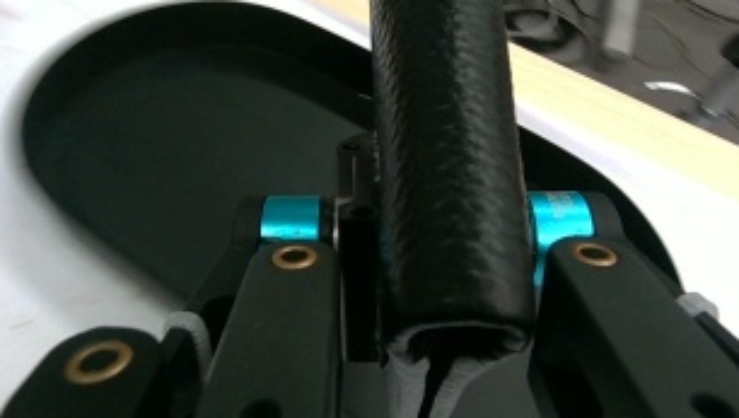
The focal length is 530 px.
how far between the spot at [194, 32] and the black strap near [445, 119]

About 24.4cm.

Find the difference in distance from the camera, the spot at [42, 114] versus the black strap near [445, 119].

About 15.2cm.

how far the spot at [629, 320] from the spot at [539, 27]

About 156.9cm.

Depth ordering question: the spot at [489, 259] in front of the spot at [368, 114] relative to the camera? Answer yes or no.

Yes.

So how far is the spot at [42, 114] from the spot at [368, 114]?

About 15.2cm.

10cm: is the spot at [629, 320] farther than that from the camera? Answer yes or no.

No.

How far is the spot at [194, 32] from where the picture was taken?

About 28.4cm.

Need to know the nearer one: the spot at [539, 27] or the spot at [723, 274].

The spot at [723, 274].

